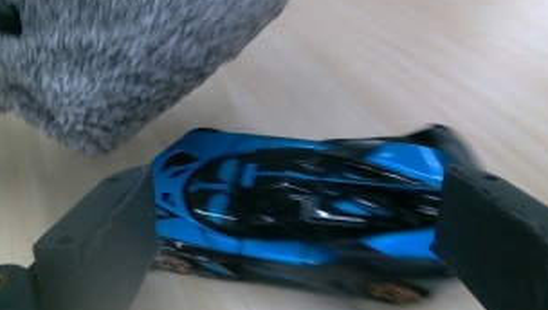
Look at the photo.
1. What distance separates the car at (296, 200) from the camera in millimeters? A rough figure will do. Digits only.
151
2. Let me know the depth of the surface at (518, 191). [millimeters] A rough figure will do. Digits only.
82
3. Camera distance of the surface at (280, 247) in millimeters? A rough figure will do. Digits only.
148
